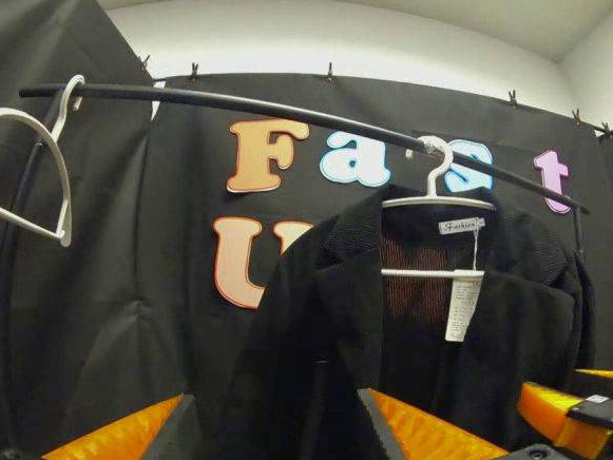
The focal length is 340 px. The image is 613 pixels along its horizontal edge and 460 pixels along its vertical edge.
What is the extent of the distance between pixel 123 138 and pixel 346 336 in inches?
39.43

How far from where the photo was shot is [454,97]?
3.794 ft

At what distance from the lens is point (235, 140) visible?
3.531 feet

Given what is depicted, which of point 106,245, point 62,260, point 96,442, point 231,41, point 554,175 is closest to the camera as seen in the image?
point 96,442

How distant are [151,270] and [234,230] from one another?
0.32 m

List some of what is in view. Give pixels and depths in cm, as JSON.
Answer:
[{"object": "black rail", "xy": [278, 108], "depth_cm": 34.3}, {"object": "black jacket", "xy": [415, 356], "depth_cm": 33.1}]

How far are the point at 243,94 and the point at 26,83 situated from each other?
0.79 meters

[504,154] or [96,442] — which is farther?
[504,154]

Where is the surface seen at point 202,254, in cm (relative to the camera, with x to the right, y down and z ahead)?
(-33.1, 8.9, 103.0)

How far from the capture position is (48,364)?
1.934 ft

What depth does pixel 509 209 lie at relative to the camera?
0.33 m

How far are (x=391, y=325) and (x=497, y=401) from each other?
0.510 ft

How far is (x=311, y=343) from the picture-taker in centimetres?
35.4

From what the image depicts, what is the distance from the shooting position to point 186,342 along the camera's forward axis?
1003 millimetres

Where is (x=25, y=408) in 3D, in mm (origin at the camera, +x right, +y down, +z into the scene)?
(-661, 487, 480)

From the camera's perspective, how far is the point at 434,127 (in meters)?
1.11

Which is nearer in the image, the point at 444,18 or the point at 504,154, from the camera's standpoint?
the point at 504,154

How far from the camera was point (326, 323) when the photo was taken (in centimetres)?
35.1
